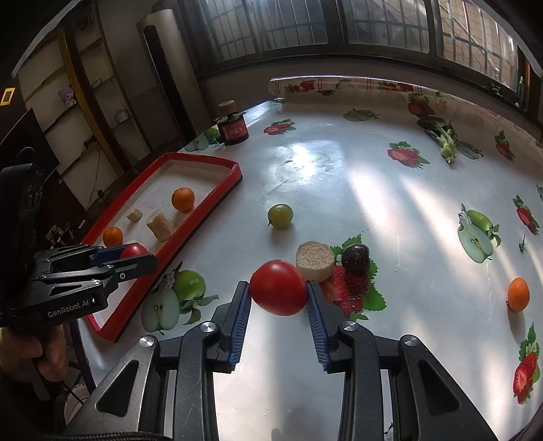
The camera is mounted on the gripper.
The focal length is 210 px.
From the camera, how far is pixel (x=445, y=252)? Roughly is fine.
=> 0.17 m
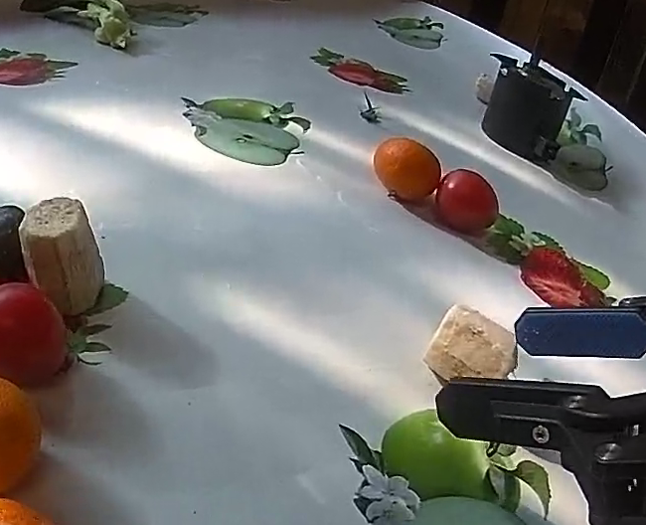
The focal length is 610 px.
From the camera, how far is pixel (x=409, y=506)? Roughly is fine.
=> 0.18 m
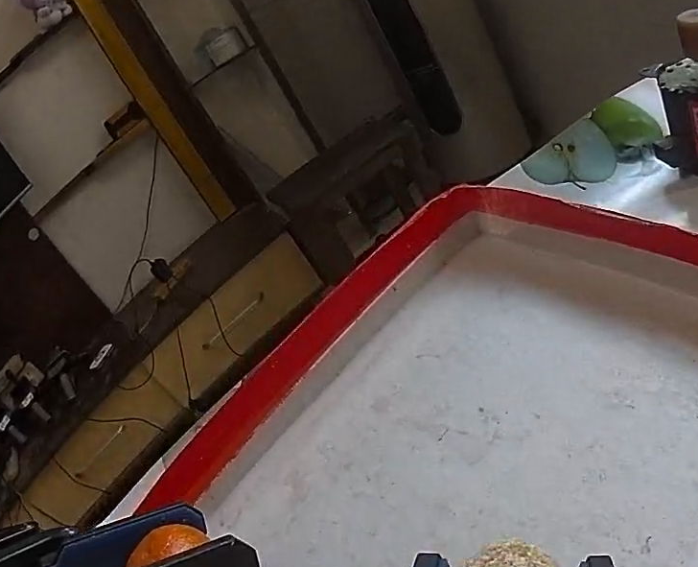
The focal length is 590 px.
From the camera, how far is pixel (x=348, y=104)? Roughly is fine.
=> 2.03 m
